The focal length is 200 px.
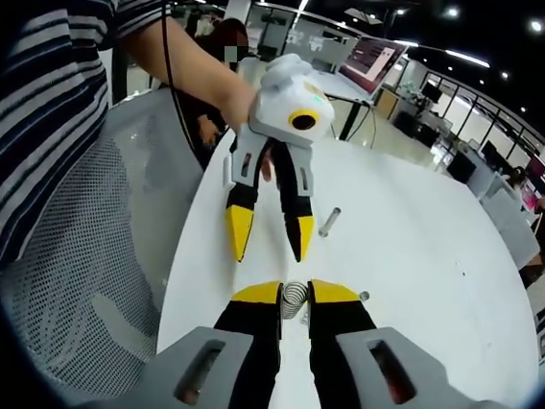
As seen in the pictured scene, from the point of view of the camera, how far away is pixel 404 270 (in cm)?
29.5

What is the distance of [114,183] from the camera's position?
18.8 centimetres

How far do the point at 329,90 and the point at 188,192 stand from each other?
493mm

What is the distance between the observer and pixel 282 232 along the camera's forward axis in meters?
0.309

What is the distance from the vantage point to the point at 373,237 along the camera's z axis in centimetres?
33.9

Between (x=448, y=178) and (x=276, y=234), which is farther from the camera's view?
(x=448, y=178)

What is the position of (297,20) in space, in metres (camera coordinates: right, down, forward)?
(0.549, -4.802, 3.667)

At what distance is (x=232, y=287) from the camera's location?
0.758 ft

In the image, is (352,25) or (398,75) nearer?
(352,25)

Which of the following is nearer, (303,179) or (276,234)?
(303,179)

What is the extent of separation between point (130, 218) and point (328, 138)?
580 millimetres

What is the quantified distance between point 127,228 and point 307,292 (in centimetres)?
22.0

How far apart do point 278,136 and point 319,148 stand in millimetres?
376

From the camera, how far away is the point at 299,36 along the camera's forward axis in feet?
13.059

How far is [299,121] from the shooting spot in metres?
0.172

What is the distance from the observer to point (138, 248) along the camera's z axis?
21.5 centimetres

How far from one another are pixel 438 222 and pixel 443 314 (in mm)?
295

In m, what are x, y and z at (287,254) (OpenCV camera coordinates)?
(0.020, 0.072, 0.282)

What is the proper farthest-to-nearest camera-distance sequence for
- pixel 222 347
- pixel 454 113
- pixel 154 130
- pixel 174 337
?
pixel 454 113
pixel 154 130
pixel 174 337
pixel 222 347

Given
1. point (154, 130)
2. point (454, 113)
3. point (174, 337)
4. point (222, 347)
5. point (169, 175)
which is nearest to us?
point (222, 347)

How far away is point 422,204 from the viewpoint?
46.6 cm

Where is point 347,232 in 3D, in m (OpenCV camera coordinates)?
(0.131, 0.051, 0.336)

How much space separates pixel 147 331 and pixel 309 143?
29.8 cm
